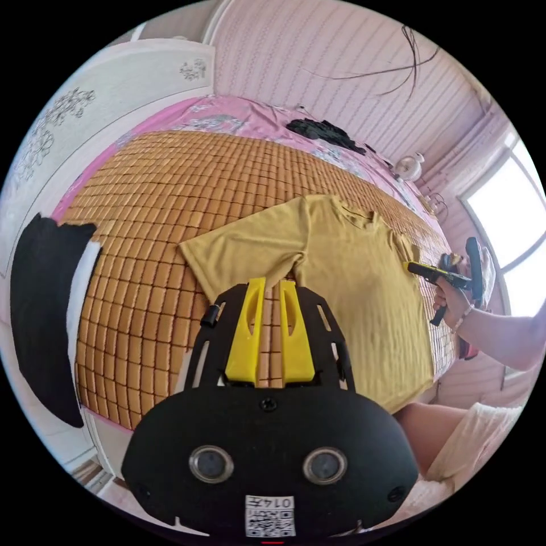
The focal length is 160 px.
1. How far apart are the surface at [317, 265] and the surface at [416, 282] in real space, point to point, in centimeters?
~45.3 centimeters
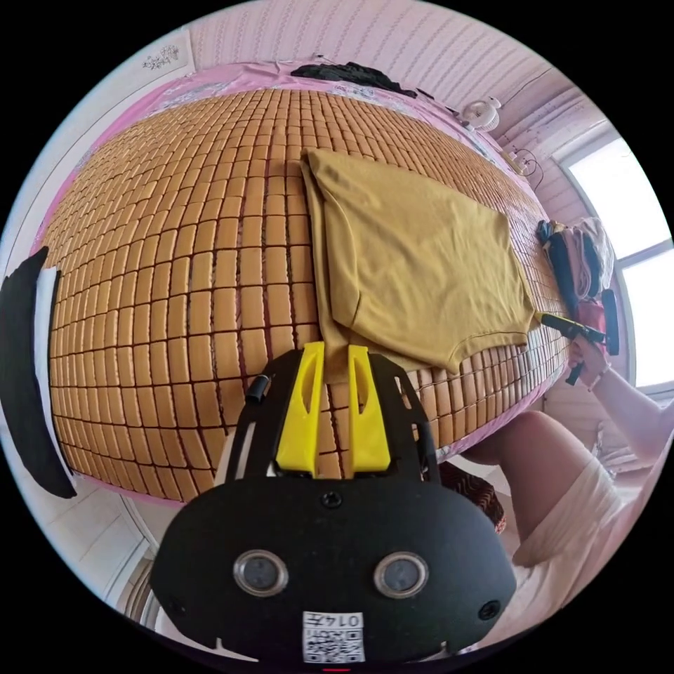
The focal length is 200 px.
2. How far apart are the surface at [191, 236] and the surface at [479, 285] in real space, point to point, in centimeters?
~40.2 centimeters
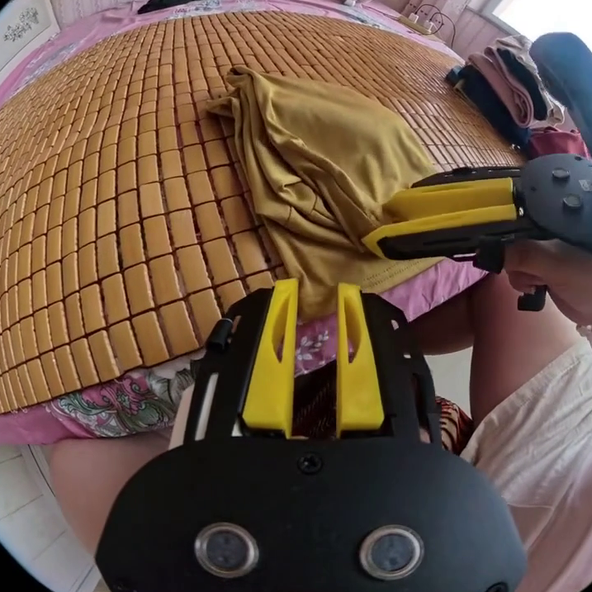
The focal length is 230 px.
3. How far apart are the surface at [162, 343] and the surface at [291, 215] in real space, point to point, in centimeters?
~15.3 centimeters
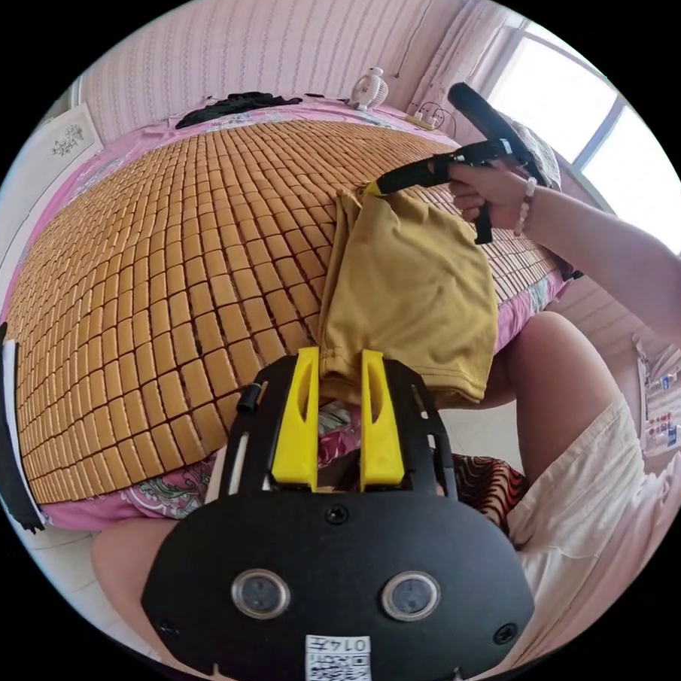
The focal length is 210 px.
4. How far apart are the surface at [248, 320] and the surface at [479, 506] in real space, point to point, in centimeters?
~34.0 centimeters
